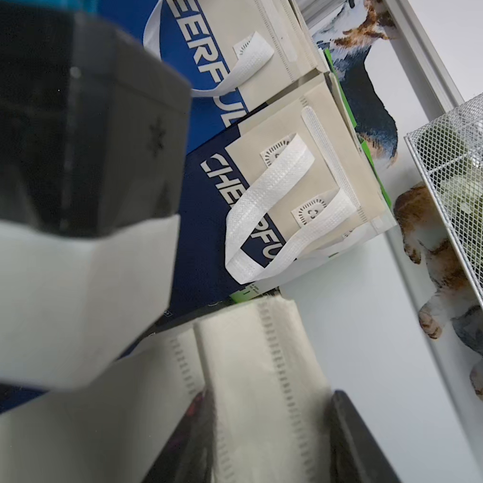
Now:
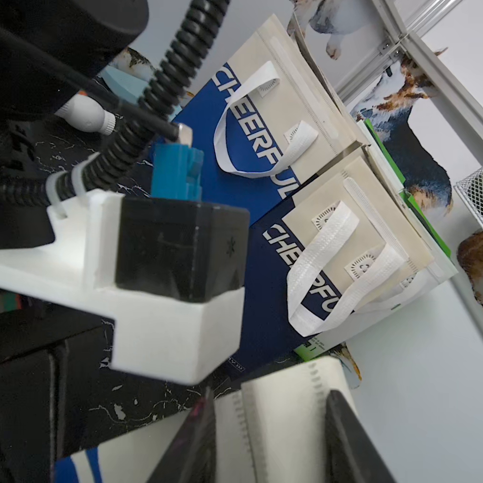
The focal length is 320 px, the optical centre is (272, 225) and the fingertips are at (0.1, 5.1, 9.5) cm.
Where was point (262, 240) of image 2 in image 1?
[199, 171]
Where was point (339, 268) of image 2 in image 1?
[285, 212]
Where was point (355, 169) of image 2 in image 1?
[315, 98]
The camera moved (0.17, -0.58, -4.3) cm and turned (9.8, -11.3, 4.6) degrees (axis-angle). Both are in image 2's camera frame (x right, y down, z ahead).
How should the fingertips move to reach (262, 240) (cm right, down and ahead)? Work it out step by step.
Same point in image 1: (199, 171)
Lens distortion: small, but non-square pixels can throw off triangulation
Depth by eye ≈ 31.6 cm
Right of the camera = (x - centre x) * depth / focal length = (262 - 272) * 31.6 / 320 = -1.0 cm
Down from the camera = (y - centre y) * depth / focal length = (240 - 225) * 31.6 / 320 = 1.5 cm
From the fingertips = (right, down, depth) - fingertips = (-1.0, 1.5, 31.6) - (0.1, 5.1, 9.5) = (-1.1, -3.6, 22.1) cm
Would closing now pinch that exact spot? no
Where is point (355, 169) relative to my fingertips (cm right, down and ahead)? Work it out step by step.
Same point in image 1: (315, 98)
Lens distortion: small, but non-square pixels can throw off triangulation
Depth by eye ≈ 28.7 cm
Right of the camera ≈ 7.4 cm
Down from the camera ≈ -4.7 cm
From the fingertips = (right, down, depth) - fingertips = (7.4, -4.7, 28.7) - (0.1, 5.1, 9.5) = (7.3, -9.8, 19.2) cm
Would closing now pinch that exact spot? no
